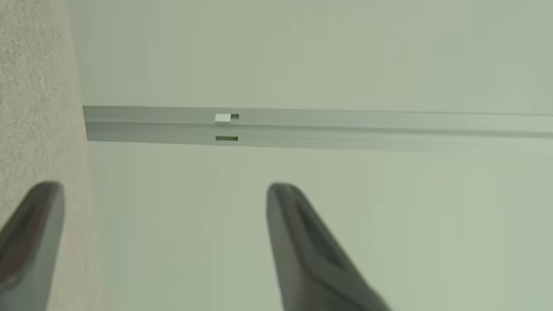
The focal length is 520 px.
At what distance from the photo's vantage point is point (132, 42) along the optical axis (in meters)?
0.686

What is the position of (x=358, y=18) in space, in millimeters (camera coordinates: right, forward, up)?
(93, 659, 163)

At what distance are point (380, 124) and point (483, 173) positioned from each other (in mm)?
162

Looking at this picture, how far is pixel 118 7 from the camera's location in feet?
2.156

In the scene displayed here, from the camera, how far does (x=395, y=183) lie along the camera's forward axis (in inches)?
31.02

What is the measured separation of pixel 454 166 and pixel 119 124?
472 millimetres

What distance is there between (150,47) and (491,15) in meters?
0.406

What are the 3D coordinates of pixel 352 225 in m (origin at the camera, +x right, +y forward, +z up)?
(0.109, 0.825, -0.106)

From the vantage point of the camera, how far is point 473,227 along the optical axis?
824 millimetres

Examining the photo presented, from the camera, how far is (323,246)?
9.5 cm

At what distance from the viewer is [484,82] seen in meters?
0.698

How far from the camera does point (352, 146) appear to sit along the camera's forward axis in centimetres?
75.0

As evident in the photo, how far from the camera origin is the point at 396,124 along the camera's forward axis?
732 millimetres

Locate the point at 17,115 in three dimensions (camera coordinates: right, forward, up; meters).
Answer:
(-0.139, 0.257, 0.023)

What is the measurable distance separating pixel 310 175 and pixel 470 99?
22.4cm

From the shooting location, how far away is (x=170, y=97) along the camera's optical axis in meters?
0.733
